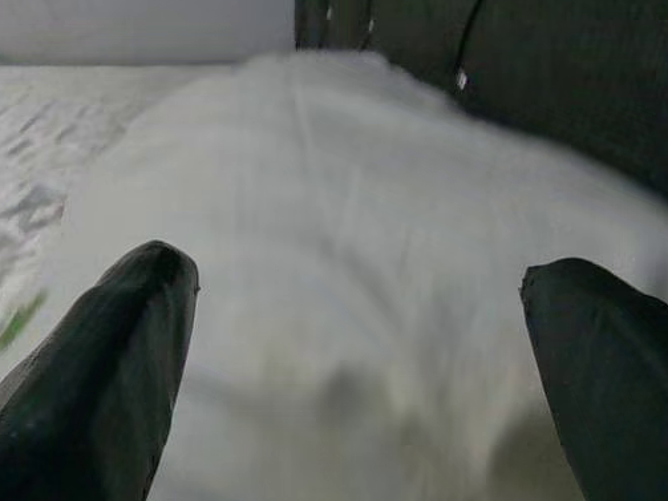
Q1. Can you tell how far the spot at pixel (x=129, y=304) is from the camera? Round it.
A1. 7 centimetres, roughly.

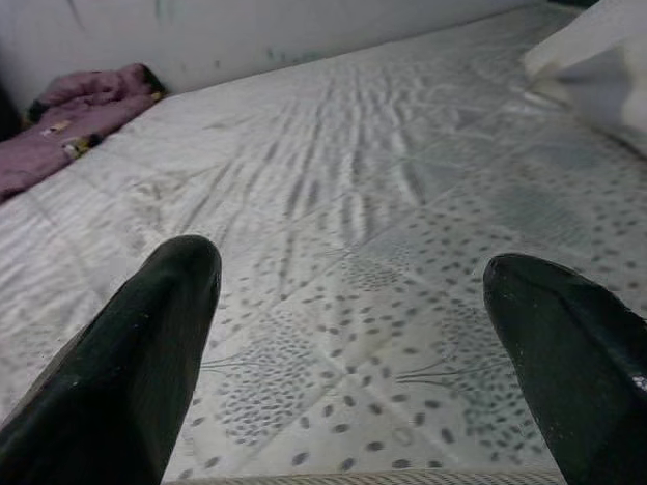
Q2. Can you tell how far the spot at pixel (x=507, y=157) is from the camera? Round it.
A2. 49 centimetres, roughly.

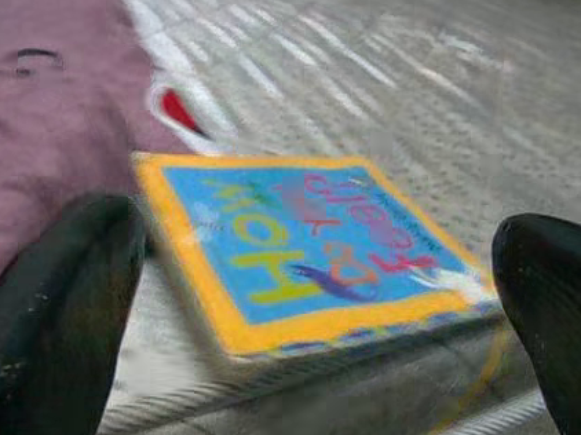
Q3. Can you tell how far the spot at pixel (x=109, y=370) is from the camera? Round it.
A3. 9 centimetres, roughly.

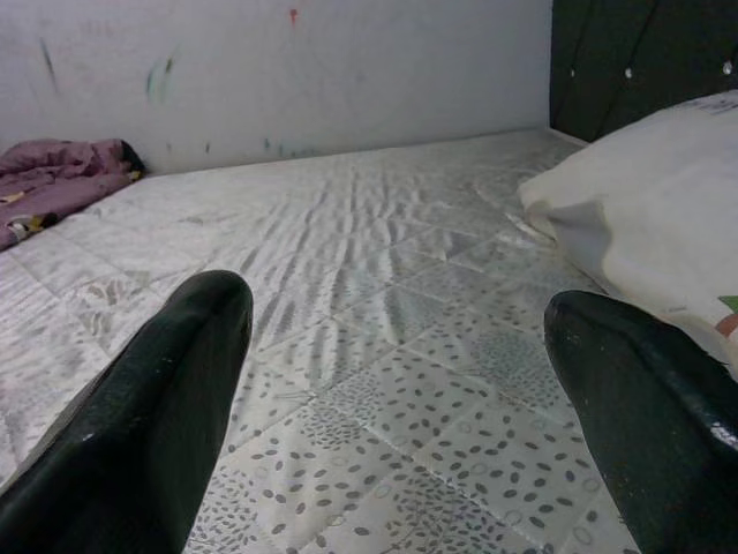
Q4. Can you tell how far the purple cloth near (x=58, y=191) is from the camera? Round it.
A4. 125 centimetres, roughly.

